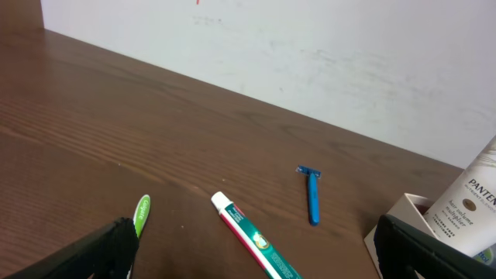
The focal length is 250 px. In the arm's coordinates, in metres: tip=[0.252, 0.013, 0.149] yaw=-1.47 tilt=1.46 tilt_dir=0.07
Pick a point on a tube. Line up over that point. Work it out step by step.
Tube: pixel (271, 260)
Going straight down, the gripper lands: below the image
Offset right in the image ≈ 0.070 m
Offset up in the image ≈ 0.085 m
Image right, in the arm's axes = (cos(yaw), sin(yaw)) = (cos(-1.47), sin(-1.47)) = (0.101, -0.995)
Image up, in the arm's axes = (-sin(yaw), cos(yaw)) = (0.995, 0.101)
Move = offset right × image right + offset up × image up = 0.070 × (0.101, -0.995) + 0.085 × (0.995, 0.101) = (0.092, -0.061) m
New position = tip + move = (0.252, 0.013) + (0.092, -0.061) = (0.344, -0.048) m
Length of the move = √(0.092² + (-0.061)²) = 0.110 m
Lined up before moving (within 0.02 m)? 0.110 ≥ 0.02, so no
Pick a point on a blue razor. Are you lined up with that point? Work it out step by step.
Blue razor: pixel (308, 171)
Going straight down, the gripper lands: below the image
Offset right in the image ≈ 0.145 m
Offset up in the image ≈ 0.256 m
Image right, in the arm's axes = (cos(yaw), sin(yaw)) = (cos(-1.47), sin(-1.47)) = (0.101, -0.995)
Image up, in the arm's axes = (-sin(yaw), cos(yaw)) = (0.995, 0.101)
Move = offset right × image right + offset up × image up = 0.145 × (0.101, -0.995) + 0.256 × (0.995, 0.101) = (0.269, -0.118) m
New position = tip + move = (0.252, 0.013) + (0.269, -0.118) = (0.521, -0.105) m
Length of the move = √(0.269² + (-0.118)²) = 0.294 m
Lined up (within 0.02 m)? 0.294 ≥ 0.02, so no
